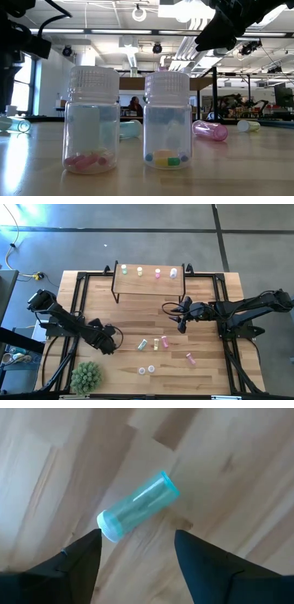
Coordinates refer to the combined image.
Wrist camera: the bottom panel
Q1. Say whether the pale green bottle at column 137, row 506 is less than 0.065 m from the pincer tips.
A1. yes

